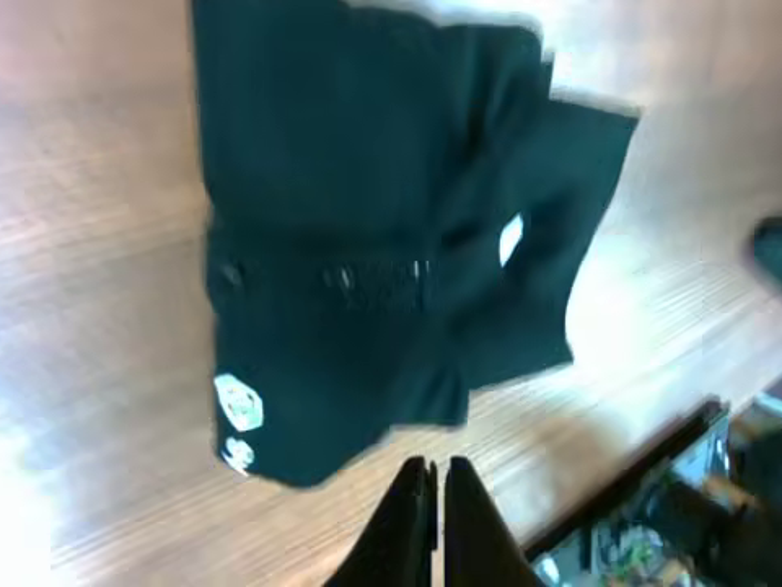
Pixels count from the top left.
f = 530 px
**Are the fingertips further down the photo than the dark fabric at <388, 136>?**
yes

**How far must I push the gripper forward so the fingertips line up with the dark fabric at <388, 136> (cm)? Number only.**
16.2

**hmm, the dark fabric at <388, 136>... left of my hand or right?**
left

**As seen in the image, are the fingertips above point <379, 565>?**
yes

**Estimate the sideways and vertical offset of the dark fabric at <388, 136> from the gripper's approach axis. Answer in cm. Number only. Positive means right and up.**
-2.3, 3.4

